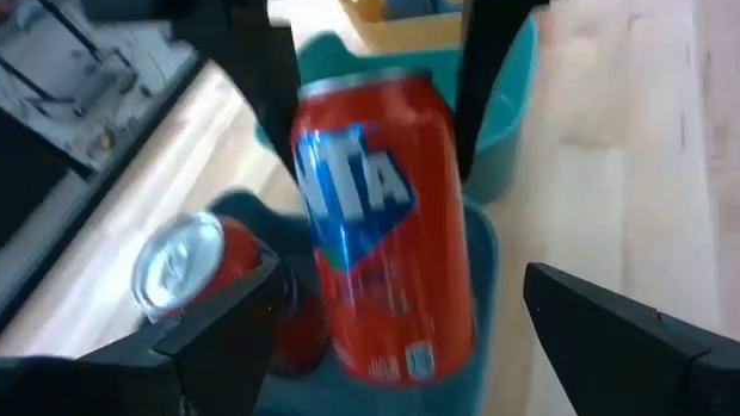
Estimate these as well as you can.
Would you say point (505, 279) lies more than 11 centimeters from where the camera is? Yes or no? Yes
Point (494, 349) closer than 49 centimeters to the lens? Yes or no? Yes
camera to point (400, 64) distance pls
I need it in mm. 353 millimeters, roughly.
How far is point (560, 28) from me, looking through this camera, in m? Estimated at 0.372 meters.
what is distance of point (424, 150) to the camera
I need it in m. The camera is 0.129 meters from point (424, 150).
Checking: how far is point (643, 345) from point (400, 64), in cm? They're about 32.6 centimeters apart.
